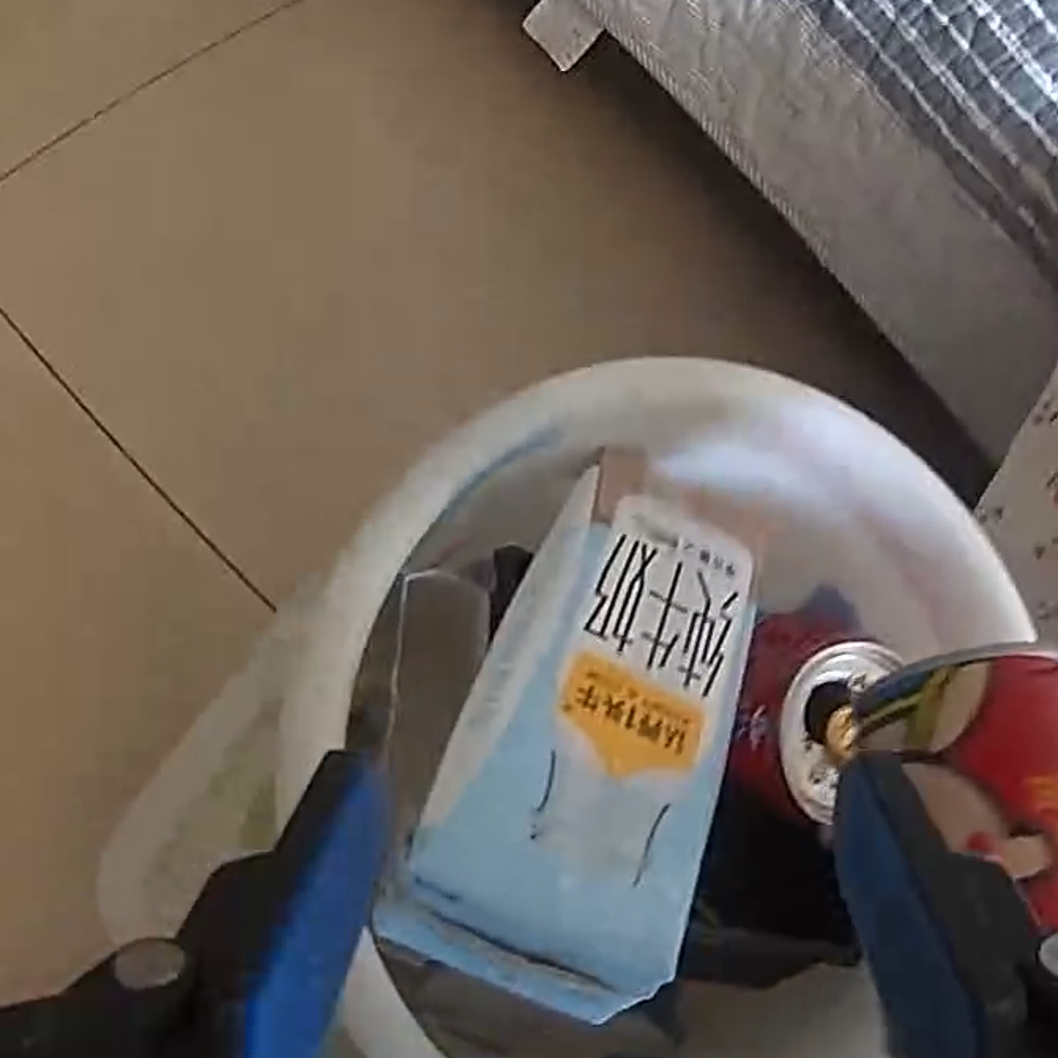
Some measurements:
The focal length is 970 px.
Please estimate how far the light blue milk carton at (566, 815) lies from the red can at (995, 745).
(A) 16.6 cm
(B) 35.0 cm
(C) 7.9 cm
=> C
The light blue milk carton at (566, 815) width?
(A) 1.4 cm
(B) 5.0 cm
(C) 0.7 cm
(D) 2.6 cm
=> B
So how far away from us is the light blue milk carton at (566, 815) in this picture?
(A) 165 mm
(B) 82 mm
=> A
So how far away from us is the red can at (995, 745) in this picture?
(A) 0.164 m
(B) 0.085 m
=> A
